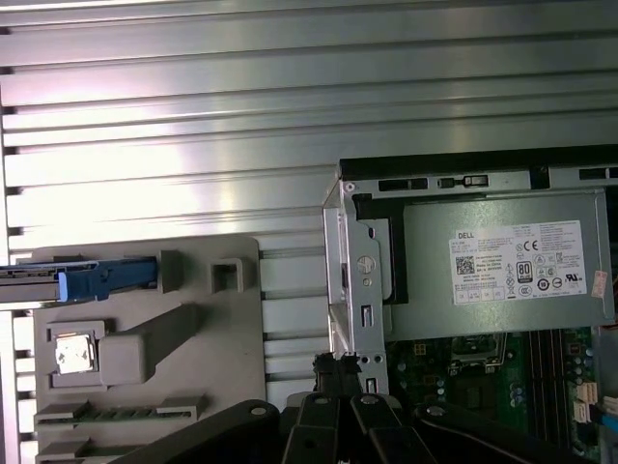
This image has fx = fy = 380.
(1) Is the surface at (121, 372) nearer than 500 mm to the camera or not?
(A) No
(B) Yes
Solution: B
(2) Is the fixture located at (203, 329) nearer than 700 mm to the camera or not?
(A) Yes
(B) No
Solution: A
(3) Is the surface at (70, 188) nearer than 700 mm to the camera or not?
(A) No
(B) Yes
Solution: B
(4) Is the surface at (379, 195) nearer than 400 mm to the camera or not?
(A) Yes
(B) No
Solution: A
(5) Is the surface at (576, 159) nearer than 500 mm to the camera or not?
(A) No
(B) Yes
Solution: B
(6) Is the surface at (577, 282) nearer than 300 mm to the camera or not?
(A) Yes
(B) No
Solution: A
